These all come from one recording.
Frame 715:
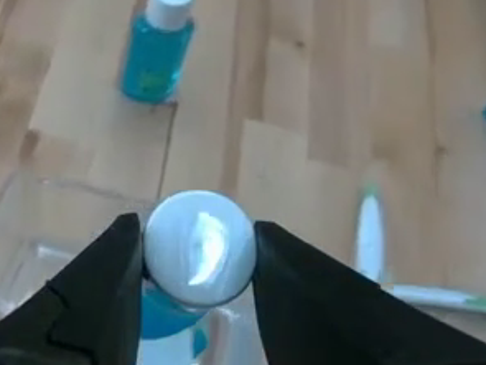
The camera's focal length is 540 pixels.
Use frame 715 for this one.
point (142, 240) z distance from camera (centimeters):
10.0
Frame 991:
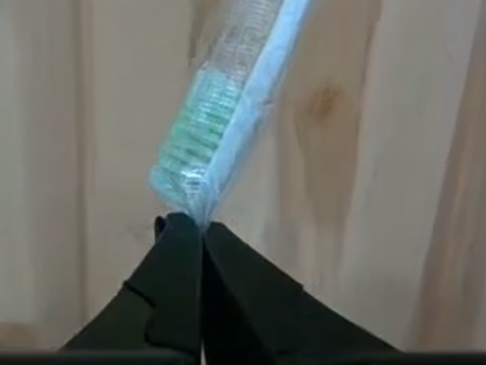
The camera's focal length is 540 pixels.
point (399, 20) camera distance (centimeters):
25.6
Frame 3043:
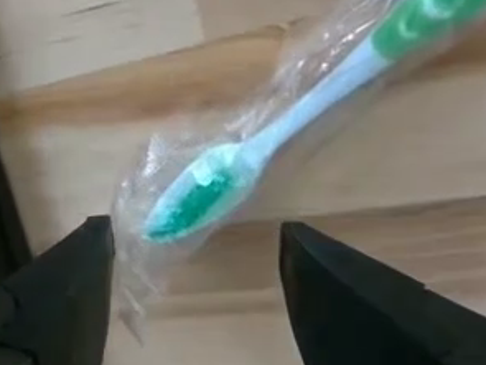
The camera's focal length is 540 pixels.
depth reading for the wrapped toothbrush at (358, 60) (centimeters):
11.6
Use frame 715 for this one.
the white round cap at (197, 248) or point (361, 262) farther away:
point (361, 262)
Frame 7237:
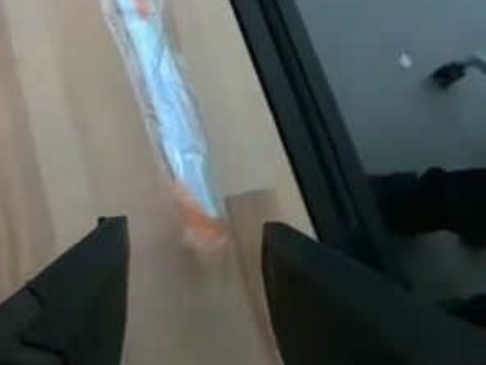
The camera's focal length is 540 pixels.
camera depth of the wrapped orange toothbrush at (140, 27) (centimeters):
14.0
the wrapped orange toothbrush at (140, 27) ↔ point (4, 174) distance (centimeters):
5.5
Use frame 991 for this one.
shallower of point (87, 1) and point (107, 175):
point (87, 1)
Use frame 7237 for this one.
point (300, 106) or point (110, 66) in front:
point (110, 66)
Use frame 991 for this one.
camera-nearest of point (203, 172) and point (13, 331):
point (203, 172)
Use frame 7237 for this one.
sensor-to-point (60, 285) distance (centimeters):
7.4
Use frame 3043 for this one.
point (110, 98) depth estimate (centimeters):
13.2
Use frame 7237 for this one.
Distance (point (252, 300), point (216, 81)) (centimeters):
5.8
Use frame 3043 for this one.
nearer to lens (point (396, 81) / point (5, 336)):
point (5, 336)
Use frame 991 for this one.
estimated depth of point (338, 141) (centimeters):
27.8
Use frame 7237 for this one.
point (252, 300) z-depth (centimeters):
13.3
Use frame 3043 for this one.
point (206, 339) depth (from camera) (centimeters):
14.7
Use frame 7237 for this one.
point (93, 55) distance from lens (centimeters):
13.1
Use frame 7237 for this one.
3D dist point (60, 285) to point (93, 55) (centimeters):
7.5
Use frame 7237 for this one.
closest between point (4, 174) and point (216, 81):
point (4, 174)
